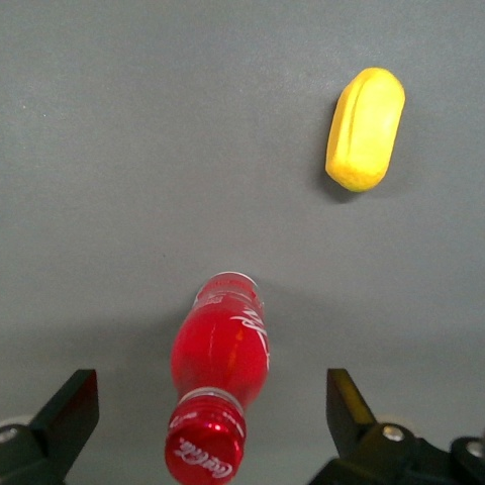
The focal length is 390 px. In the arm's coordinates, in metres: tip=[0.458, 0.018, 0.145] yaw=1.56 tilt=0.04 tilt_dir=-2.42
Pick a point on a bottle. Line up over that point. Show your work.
Bottle: at (218, 378)
Where the gripper would land: (207, 376)
Gap right in the picture: about 0.004 m
Gap up in the picture: about -0.002 m
Picture right, in the arm's axes = (cos(yaw), sin(yaw)) = (cos(1.56), sin(1.56)) = (0.011, 1.000)
Picture up, in the arm's axes = (-sin(yaw), cos(yaw)) = (-1.000, 0.011)
Move = gap right * picture right + gap up * picture up = 0.004 * (0.011, 1.000) + (-0.002) * (-1.000, 0.011) = (0.002, 0.004) m
Target = tip + move = (0.458, 0.018) + (0.002, 0.004) = (0.460, 0.022) m
Length of the move = sqrt(0.002^2 + 0.004^2) = 0.004 m
Lined up before moving (within 0.02 m)? 0.004 < 0.02, so yes
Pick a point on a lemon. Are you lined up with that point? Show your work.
Lemon: at (365, 128)
Where the gripper would land: (207, 376)
Gap right in the picture: about 0.094 m
Gap up in the picture: about 0.115 m
Picture right, in the arm's axes = (cos(yaw), sin(yaw)) = (cos(1.56), sin(1.56)) = (0.011, 1.000)
Picture up, in the arm's axes = (-sin(yaw), cos(yaw)) = (-1.000, 0.011)
Move = gap right * picture right + gap up * picture up = 0.094 * (0.011, 1.000) + 0.115 * (-1.000, 0.011) = (-0.114, 0.095) m
Target = tip + move = (0.458, 0.018) + (-0.114, 0.095) = (0.344, 0.113) m
Length of the move = sqrt((-0.114)^2 + 0.095^2) = 0.148 m
Lined up (within 0.02 m)? 0.148 >= 0.02, so no
